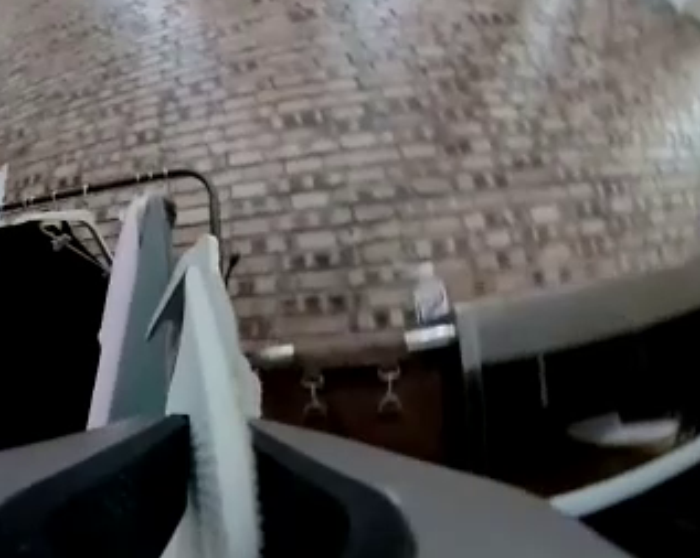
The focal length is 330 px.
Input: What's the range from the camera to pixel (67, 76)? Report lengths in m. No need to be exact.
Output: 0.99m.
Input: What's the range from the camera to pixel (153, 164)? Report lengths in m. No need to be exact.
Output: 0.95m.
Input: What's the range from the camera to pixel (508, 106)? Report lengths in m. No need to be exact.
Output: 1.14m.
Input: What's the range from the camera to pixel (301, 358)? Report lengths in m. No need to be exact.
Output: 0.46m.
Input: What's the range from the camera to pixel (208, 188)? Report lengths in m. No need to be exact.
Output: 0.74m.
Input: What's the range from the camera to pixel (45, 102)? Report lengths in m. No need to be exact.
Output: 0.95m.
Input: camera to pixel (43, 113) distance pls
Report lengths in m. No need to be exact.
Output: 0.94m.
